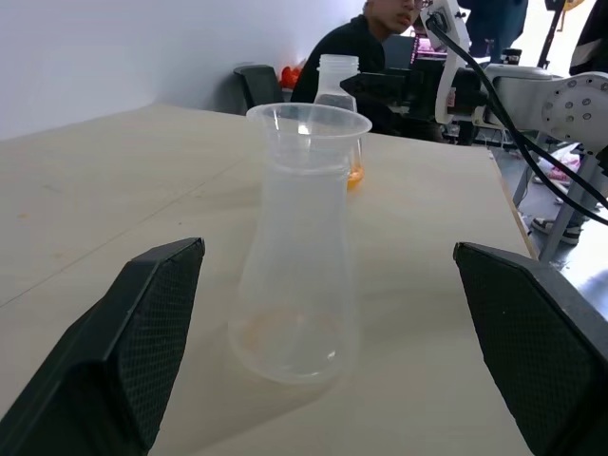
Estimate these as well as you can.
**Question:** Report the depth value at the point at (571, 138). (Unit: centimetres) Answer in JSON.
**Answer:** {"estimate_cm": 30.6}

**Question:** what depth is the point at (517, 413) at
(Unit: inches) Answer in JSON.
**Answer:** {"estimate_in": 2.9}

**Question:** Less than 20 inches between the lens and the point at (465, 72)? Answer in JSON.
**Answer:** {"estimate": true}

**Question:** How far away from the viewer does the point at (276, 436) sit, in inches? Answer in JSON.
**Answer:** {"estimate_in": 7.7}

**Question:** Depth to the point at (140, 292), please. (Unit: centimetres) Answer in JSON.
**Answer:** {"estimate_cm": 6.6}

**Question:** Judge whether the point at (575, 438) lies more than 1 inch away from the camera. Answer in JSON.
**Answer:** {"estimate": true}

